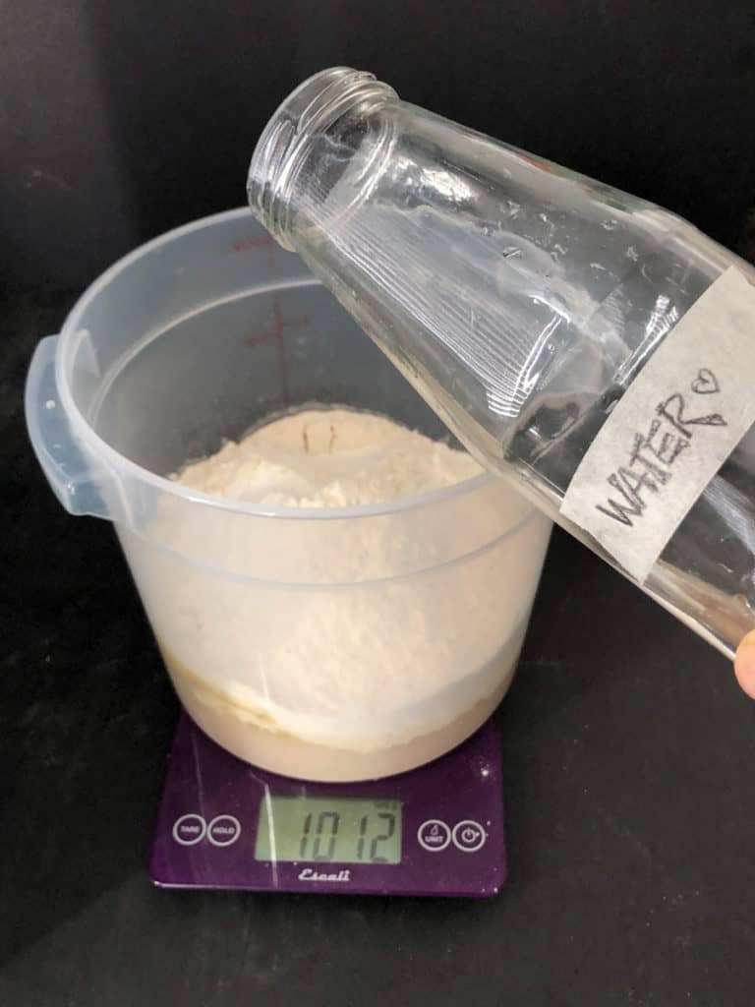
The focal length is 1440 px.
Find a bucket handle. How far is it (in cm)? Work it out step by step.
Position in the image: (58, 436)
Opposite edges: (38, 343), (81, 512)
Span in the image = √((81 - 38)² + (512 - 343)²) = 174 px
Physical span ≈ 6.7 cm
Distance = focal length × physical span / span in the image = 1440 × 6.7 / 174 = 55.4 cm
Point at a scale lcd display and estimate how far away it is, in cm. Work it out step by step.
Position in the image: (329, 830)
Opposite edges: (257, 829), (400, 831)
Span in the image = √((400 - 257)² + (831 - 829)²) = 143 px
Physical span ≈ 6.1 cm
Distance = focal length × physical span / span in the image = 1440 × 6.1 / 143 = 61.4 cm
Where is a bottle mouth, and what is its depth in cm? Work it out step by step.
Position in the image: (299, 135)
Opposite edges: (253, 211), (353, 71)
Span in the image = √((353 - 253)² + (211 - 71)²) = 172 px
Physical span ≈ 6.3 cm
Distance = focal length × physical span / span in the image = 1440 × 6.3 / 172 = 52.7 cm
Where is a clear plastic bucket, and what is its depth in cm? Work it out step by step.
Position in the image: (280, 576)
Opposite edges: (107, 274), (445, 749)
Span in the image = √((445 - 107)² + (749 - 274)²) = 583 px
Physical span ≈ 24.0 cm
Distance = focal length × physical span / span in the image = 1440 × 24.0 / 583 = 59.3 cm
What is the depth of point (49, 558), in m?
0.723
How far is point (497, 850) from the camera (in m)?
0.606
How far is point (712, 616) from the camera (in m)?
0.484
